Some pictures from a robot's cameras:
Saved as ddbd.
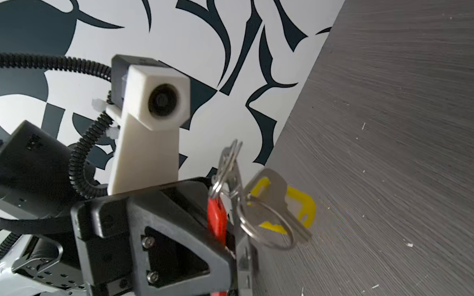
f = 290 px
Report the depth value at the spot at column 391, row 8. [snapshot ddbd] 44.6 cm.
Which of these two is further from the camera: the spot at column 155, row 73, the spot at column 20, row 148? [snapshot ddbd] The spot at column 20, row 148.
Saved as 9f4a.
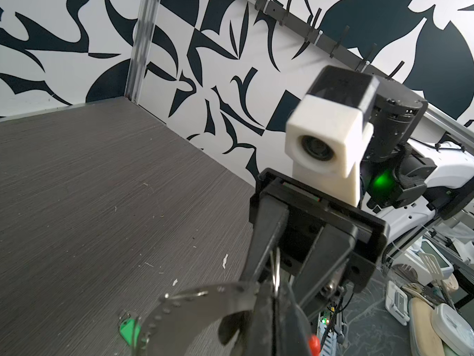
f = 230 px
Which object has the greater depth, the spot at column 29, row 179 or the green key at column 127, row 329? The spot at column 29, row 179.
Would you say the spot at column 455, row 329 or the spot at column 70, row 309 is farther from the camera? The spot at column 455, row 329.
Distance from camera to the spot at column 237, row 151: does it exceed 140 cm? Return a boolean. False
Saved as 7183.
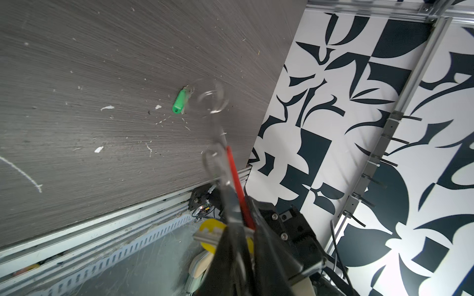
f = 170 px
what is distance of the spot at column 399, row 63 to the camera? 59.2 cm.
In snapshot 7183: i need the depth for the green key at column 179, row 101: 32.6 cm.
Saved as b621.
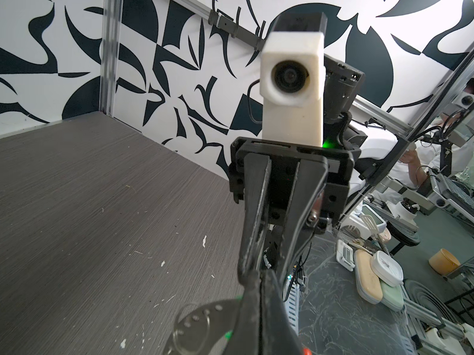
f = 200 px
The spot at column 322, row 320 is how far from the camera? 48.9 cm.
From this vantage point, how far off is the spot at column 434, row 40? 47.1 cm.
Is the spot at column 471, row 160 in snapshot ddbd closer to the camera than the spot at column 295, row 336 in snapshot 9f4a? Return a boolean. False
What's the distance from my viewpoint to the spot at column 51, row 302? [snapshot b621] 36.4 cm.
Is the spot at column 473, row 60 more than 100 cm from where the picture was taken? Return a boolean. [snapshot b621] False
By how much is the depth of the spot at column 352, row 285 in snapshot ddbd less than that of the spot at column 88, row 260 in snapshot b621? 11.0 cm.
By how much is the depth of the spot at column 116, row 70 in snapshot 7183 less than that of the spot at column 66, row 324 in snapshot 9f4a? 15.1 cm.
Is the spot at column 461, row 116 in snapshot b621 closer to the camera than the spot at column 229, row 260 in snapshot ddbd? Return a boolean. False
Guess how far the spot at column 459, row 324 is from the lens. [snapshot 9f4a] 52.9 cm.
